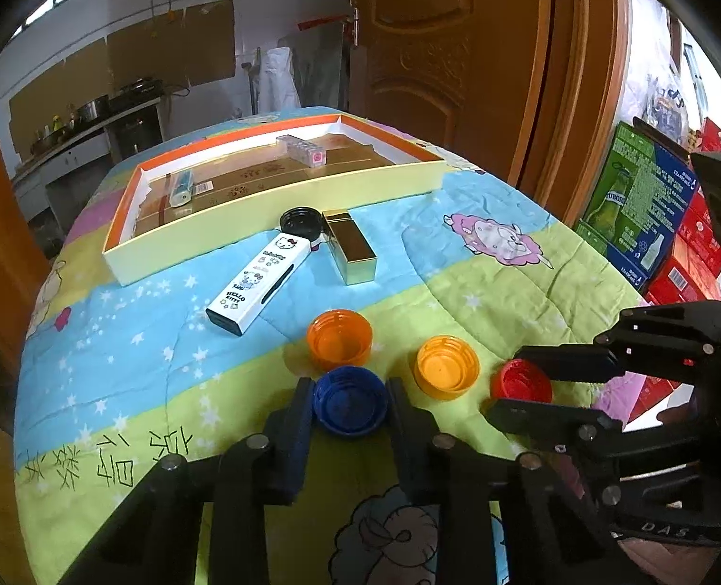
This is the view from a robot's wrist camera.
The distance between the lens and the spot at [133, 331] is 13.7 centimeters.
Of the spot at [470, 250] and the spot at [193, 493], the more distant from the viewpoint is the spot at [470, 250].
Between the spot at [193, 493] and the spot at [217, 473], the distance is 1.0 centimeters.
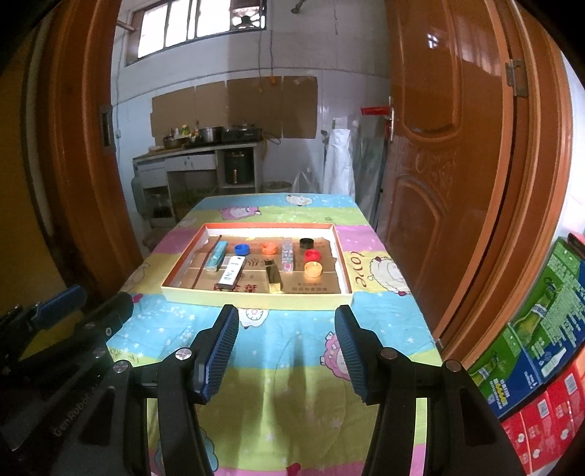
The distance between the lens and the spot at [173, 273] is 35.6 centimeters.
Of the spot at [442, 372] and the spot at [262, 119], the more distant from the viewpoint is the spot at [262, 119].
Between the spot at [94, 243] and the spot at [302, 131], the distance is 210.0 centimeters.
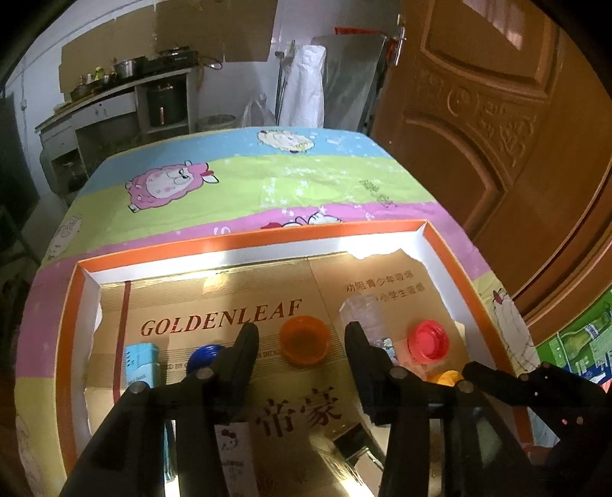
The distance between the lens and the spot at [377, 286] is 17.5 centimeters.
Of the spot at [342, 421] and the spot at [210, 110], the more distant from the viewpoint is the spot at [210, 110].
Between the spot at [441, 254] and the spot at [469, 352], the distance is 8.7 centimeters.
